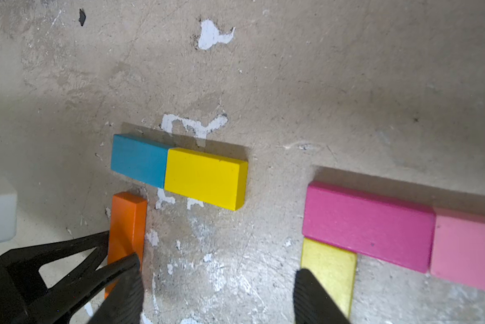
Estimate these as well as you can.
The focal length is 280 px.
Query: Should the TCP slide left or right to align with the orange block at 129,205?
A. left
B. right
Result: A
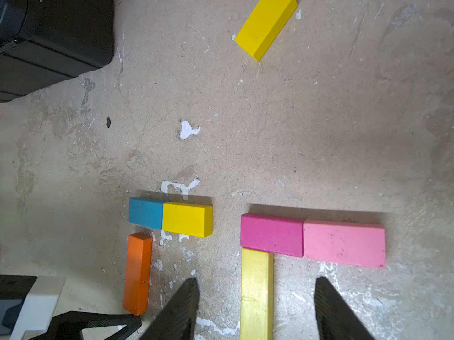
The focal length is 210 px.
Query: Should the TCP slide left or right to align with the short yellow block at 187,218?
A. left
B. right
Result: A
